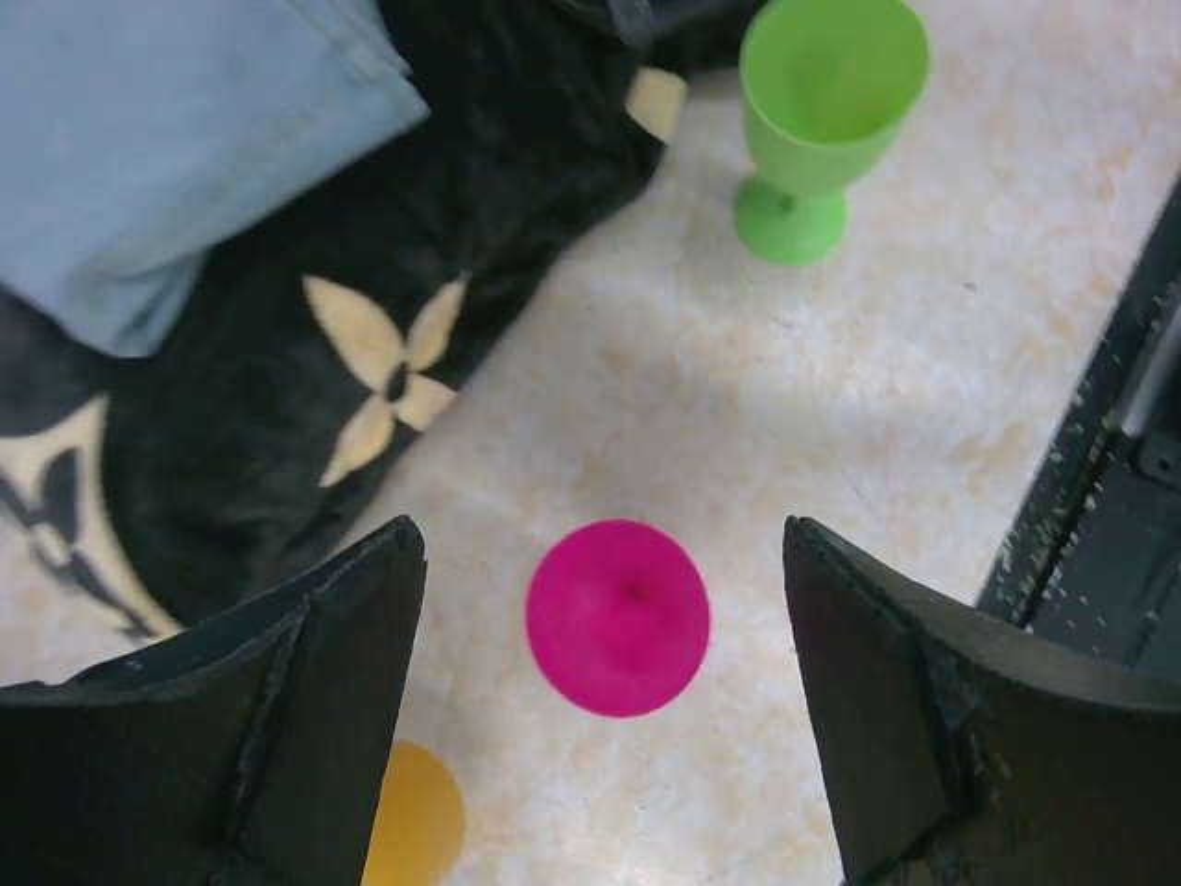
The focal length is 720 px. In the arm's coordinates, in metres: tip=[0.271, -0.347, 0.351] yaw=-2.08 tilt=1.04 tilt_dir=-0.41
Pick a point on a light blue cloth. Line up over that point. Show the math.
Light blue cloth: at (161, 124)
Going straight down, the gripper lands at: (691, 554)
Gap right in the picture ~ -0.199 m
Gap up in the picture ~ 0.173 m
Picture right, in the arm's axes = (cos(yaw), sin(yaw)) = (cos(-2.08), sin(-2.08)) = (-0.487, -0.873)
Picture up, in the arm's axes = (-sin(yaw), cos(yaw)) = (0.873, -0.487)
Move = gap right * picture right + gap up * picture up = -0.199 * (-0.487, -0.873) + 0.173 * (0.873, -0.487) = (0.248, 0.089) m
Target = tip + move = (0.271, -0.347) + (0.248, 0.089) = (0.519, -0.258) m
Distance to move = sqrt(0.248**2 + 0.089**2) = 0.263 m
Lined up before the move (within 0.02 m)? 0.263 >= 0.02, so no
